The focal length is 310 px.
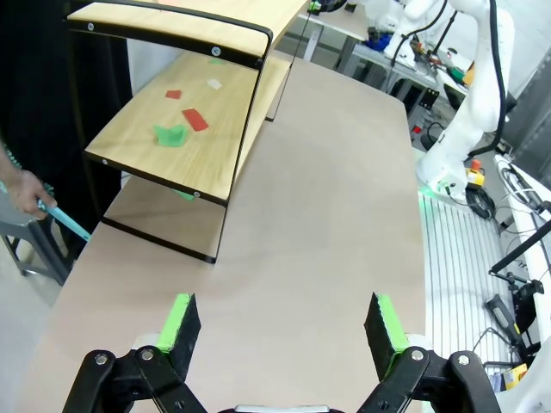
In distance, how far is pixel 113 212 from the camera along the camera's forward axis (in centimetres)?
47.9

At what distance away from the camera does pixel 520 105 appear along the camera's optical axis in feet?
9.07

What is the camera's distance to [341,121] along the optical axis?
81.3cm

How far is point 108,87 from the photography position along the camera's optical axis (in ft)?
1.76

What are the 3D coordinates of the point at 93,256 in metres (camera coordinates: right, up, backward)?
(-0.288, -0.072, -0.422)

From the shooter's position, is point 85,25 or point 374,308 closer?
point 374,308

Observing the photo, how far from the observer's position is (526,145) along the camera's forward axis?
260.8 centimetres

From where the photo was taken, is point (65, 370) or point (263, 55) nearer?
point (263, 55)

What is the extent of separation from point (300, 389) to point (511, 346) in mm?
739

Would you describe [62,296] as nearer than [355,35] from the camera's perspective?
Yes

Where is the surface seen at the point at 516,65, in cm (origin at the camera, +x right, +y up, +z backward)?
(279.4, 170.6, -261.6)

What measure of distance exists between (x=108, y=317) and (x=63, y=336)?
7.8cm

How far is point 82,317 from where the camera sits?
14.37 inches

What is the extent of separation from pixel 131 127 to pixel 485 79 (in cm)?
85.7

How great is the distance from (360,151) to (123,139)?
0.56 meters

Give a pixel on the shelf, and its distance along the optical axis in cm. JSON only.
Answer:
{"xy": [207, 129], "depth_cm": 41.7}

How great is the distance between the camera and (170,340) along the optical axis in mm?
104

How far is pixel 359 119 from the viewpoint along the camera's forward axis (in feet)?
2.79
